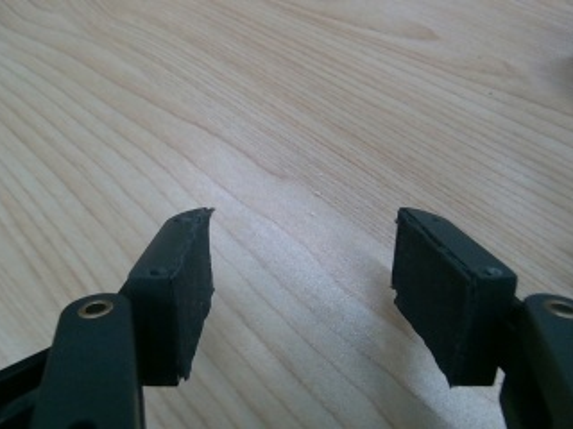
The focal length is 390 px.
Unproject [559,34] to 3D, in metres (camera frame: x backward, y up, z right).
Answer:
(-0.163, 0.074, 0.112)

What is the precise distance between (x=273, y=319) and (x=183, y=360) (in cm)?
4.4

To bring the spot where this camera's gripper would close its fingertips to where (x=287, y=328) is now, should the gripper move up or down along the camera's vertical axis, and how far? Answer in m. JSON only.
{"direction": "down", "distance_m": 0.024}

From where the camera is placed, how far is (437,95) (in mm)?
151

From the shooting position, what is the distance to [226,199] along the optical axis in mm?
133

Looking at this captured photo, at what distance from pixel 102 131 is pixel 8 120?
45 mm

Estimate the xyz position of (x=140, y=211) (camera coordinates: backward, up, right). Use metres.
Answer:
(-0.133, 0.001, -0.051)

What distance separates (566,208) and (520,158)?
0.071 feet

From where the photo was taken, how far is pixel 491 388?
95mm

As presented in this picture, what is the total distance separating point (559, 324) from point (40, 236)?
0.476 ft

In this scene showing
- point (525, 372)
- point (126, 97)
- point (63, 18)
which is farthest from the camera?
point (63, 18)

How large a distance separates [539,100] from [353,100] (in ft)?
0.224

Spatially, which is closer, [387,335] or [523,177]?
[387,335]

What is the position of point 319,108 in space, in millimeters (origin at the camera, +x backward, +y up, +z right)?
(-150, 41, 13)

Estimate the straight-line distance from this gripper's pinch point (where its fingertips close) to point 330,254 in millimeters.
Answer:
14

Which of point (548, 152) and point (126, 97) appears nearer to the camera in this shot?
point (548, 152)

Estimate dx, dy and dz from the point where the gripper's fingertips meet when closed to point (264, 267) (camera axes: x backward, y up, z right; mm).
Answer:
(-9, -8, -11)

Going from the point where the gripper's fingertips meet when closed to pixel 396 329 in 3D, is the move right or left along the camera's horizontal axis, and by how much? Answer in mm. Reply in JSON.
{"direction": "right", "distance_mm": 27}

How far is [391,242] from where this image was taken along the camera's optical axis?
124 millimetres

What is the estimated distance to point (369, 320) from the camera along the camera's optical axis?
0.368 ft

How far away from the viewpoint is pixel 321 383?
0.105 metres

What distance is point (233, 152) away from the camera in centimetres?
14.3

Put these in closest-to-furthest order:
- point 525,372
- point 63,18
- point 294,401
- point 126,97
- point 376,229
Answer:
point 525,372, point 294,401, point 376,229, point 126,97, point 63,18

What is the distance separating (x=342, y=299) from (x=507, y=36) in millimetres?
134

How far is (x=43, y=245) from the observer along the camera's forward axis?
0.128 metres

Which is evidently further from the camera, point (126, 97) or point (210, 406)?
point (126, 97)

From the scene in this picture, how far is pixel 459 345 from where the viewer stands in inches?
2.85
